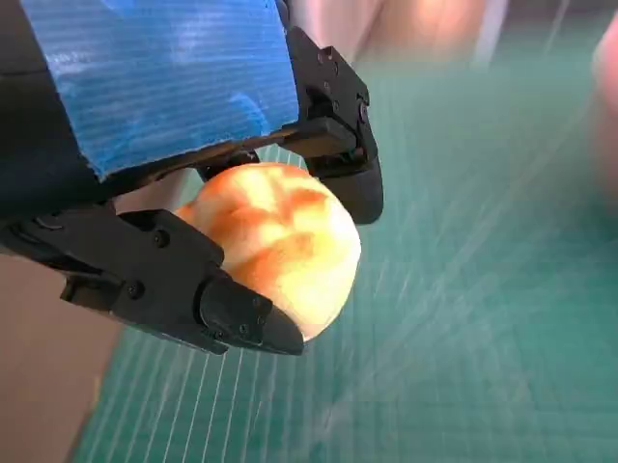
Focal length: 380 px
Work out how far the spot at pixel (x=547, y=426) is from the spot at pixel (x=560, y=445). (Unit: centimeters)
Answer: 0.8 cm
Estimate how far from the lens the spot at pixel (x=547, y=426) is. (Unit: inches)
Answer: 7.2 in
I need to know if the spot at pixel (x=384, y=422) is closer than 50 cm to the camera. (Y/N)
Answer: Y
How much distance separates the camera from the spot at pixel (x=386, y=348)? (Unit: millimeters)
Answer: 219 mm
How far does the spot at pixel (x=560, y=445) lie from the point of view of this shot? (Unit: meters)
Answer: 0.177 m
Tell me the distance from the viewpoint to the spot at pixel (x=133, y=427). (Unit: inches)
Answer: 7.9 in
